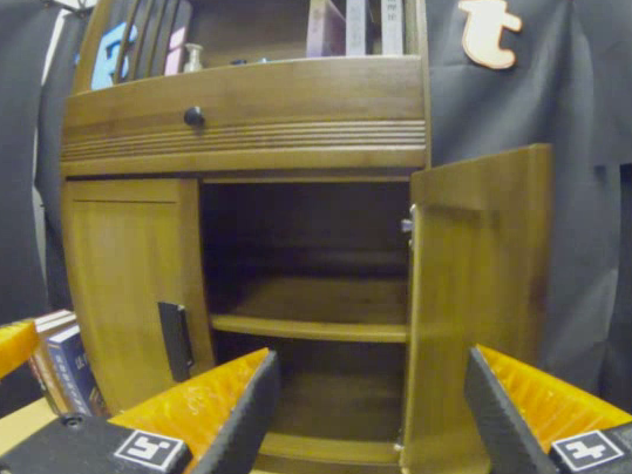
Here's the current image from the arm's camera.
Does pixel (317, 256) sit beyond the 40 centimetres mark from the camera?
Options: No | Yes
Yes
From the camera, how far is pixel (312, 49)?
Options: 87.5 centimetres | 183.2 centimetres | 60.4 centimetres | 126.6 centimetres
60.4 centimetres
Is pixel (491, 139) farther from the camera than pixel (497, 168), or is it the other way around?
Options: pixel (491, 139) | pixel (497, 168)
pixel (491, 139)
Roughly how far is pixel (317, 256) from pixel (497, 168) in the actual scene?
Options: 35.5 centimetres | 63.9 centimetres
63.9 centimetres
